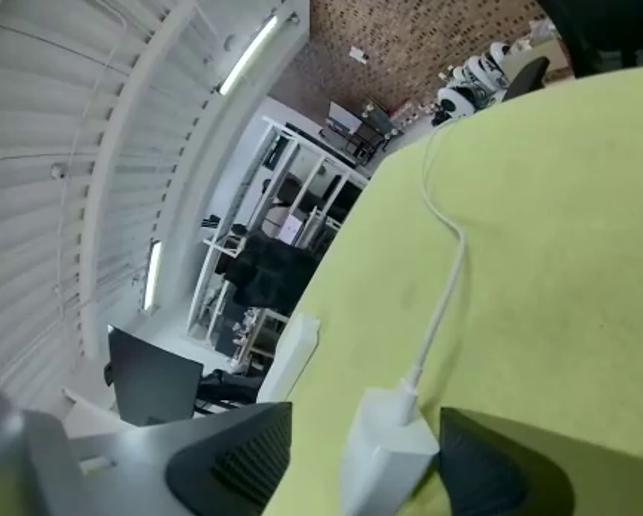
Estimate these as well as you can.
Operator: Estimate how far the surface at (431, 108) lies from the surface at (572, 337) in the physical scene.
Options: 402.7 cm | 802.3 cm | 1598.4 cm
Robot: 402.7 cm
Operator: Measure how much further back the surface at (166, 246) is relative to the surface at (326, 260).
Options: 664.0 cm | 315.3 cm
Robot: 315.3 cm
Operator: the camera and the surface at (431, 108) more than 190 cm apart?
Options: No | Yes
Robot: Yes
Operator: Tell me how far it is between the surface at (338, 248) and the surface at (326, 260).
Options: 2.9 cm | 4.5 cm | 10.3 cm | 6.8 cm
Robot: 6.8 cm
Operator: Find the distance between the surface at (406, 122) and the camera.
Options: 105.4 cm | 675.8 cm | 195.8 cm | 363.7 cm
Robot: 363.7 cm
